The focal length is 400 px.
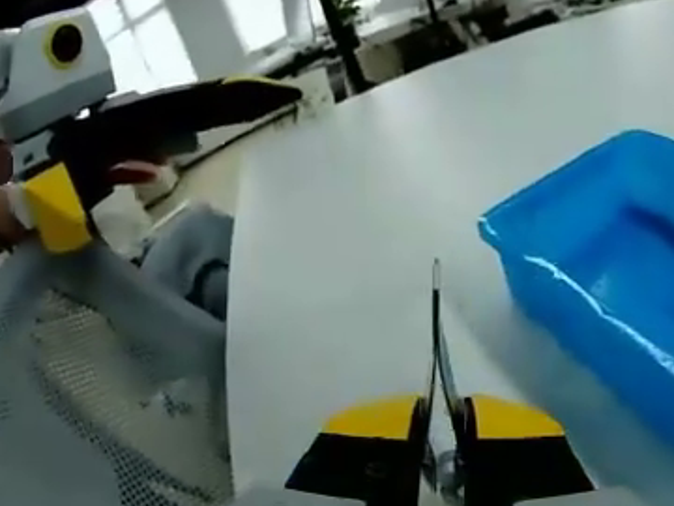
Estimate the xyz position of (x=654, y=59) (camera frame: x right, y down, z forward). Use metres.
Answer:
(0.406, -0.253, 0.344)

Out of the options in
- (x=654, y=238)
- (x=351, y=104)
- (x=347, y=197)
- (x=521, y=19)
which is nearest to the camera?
(x=654, y=238)

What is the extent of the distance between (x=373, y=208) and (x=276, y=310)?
4.77 inches

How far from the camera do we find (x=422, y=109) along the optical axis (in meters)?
0.49

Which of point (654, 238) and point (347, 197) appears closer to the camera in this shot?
point (654, 238)

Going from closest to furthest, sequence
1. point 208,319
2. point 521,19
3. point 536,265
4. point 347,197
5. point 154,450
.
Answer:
point 536,265 → point 154,450 → point 208,319 → point 347,197 → point 521,19

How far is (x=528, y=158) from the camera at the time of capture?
292 mm

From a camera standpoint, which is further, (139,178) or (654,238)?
(139,178)

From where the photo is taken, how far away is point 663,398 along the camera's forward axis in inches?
3.65

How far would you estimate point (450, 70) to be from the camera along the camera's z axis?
1.978 feet

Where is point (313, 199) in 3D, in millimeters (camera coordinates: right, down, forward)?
(-25, -54, 402)

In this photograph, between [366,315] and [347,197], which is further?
[347,197]

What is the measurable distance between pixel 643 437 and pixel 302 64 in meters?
0.71

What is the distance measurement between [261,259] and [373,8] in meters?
4.21

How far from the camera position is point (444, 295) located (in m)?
0.22

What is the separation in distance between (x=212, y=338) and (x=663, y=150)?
320 mm

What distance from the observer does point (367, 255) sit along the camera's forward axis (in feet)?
0.94

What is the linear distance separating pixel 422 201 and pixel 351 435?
253 mm

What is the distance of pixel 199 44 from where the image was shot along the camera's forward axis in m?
3.61

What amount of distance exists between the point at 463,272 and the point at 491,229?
7.0 cm

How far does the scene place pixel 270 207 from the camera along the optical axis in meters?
0.43

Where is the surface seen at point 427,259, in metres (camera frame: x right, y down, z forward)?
(0.059, 0.005, 0.254)

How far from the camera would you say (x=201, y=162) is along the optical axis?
4225 millimetres
